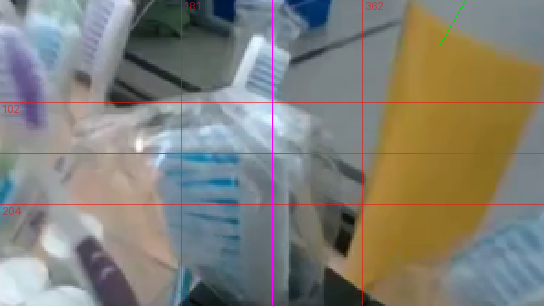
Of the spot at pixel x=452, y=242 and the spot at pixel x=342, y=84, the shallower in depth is the spot at pixel x=452, y=242.
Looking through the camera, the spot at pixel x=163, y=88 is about 2.34 meters away.
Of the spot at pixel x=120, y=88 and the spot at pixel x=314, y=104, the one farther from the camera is the spot at pixel x=314, y=104.
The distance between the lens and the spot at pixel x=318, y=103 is 2.32 meters.
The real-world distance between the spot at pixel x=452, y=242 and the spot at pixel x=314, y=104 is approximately 2.21 meters.
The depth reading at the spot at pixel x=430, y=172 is 0.11 meters.
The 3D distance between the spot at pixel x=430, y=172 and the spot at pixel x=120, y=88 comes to 0.39 meters.
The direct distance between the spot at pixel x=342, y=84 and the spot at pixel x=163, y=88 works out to 0.91 meters.
